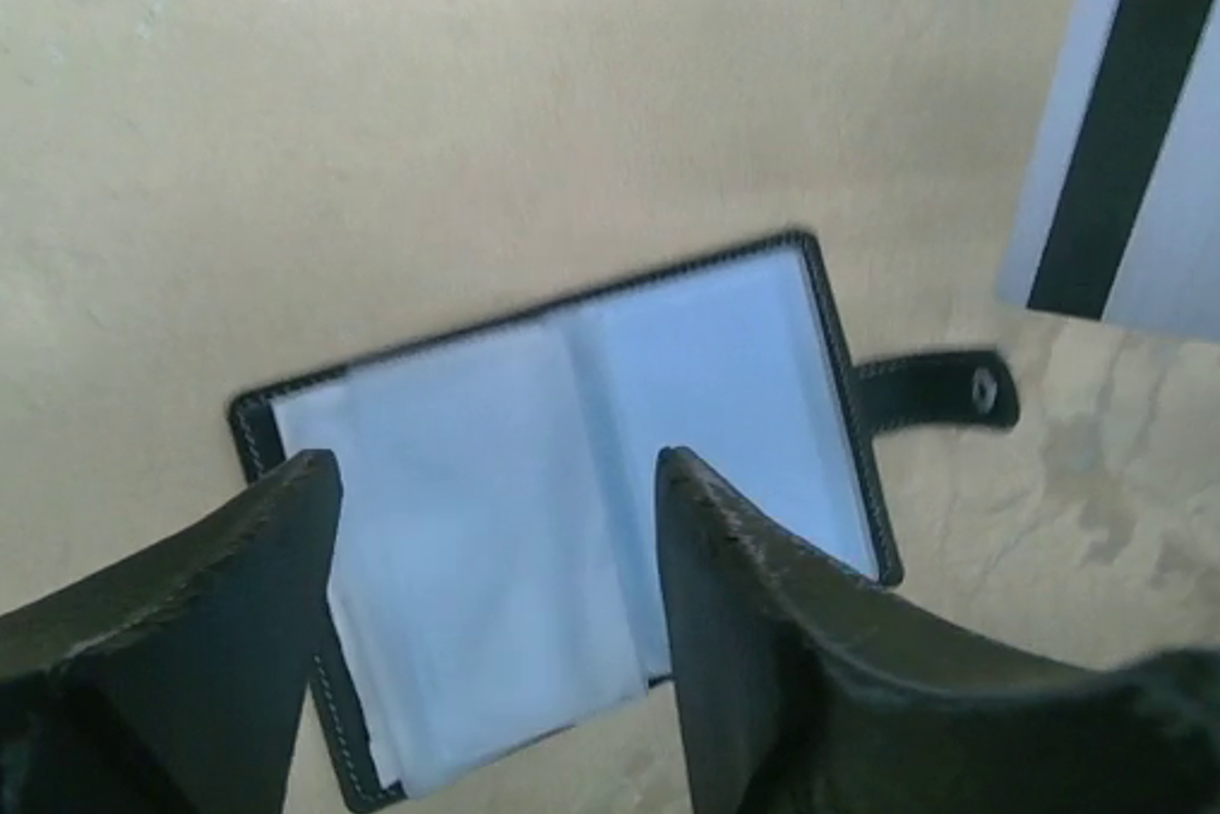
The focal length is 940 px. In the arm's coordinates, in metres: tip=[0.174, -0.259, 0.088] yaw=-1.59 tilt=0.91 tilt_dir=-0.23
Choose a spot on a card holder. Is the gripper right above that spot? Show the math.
Card holder: pixel (582, 426)
Spot straight below the gripper: (421, 431)
Gap right in the image ≈ 0.040 m
Gap up in the image ≈ 0.001 m
Image right, in the arm's axes = (cos(yaw), sin(yaw)) = (cos(-1.59), sin(-1.59)) = (-0.019, -1.000)
Image up, in the arm's axes = (-sin(yaw), cos(yaw)) = (1.000, -0.019)
Move = gap right × image right + gap up × image up = 0.040 × (-0.019, -1.000) + 0.001 × (1.000, -0.019) = (0.000, -0.040) m
Goal = tip + move = (0.174, -0.259) + (0.000, -0.040) = (0.174, -0.299) m
Distance to move = √(0.000² + (-0.040)²) = 0.040 m
Lined up (within 0.02 m)? 0.040 ≥ 0.02, so no
